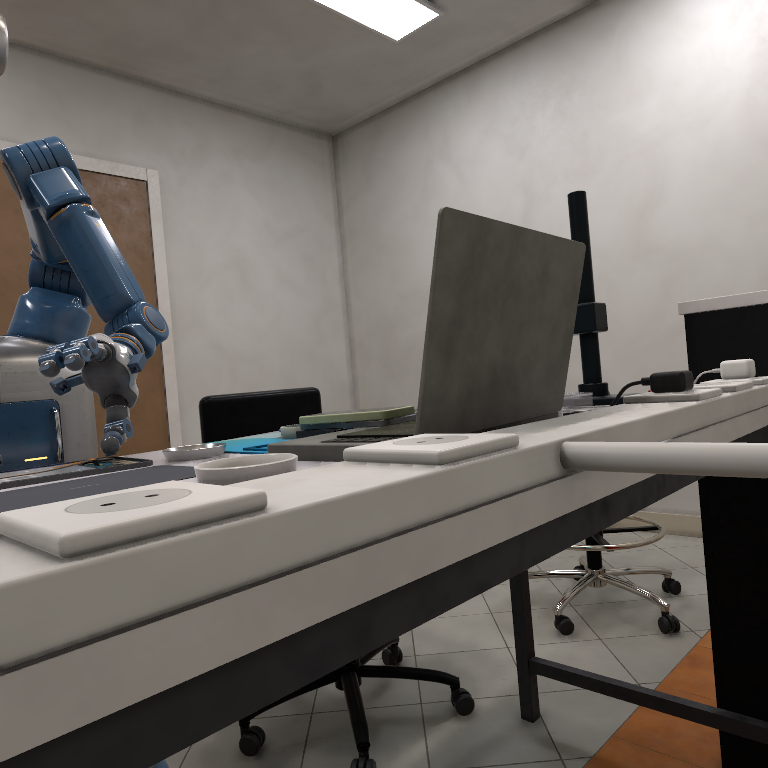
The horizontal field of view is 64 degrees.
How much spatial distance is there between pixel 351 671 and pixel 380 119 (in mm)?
3513

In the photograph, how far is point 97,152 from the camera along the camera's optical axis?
3214 mm

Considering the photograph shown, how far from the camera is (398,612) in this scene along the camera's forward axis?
34.6 cm

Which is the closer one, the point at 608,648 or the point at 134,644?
the point at 134,644

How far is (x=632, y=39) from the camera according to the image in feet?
9.560

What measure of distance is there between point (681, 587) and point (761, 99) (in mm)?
2004

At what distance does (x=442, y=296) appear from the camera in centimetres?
54.8

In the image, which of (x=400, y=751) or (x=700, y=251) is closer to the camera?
(x=400, y=751)

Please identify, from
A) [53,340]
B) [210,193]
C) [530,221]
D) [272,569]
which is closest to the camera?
[272,569]

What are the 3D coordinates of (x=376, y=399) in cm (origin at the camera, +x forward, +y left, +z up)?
(425.2, 5.1, -10.6)

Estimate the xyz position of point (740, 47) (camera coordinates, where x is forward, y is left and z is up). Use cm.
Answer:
(260.9, -150.2, 141.7)

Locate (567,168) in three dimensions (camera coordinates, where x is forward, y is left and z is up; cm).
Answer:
(318.0, -94.2, 110.6)

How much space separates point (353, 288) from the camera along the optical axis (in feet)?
14.244

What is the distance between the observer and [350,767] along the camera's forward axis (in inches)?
50.77

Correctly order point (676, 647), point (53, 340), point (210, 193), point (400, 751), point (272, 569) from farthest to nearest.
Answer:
point (210, 193) > point (676, 647) > point (400, 751) > point (53, 340) > point (272, 569)

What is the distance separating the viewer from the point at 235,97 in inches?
145.41

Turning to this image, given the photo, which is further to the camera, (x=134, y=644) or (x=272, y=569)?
(x=272, y=569)

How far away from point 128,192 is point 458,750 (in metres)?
3.055

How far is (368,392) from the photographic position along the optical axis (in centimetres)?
430.2

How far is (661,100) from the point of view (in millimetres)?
2841

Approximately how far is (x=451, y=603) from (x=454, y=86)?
3780 millimetres

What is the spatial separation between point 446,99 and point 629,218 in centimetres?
139.8

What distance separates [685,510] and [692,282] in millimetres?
1050
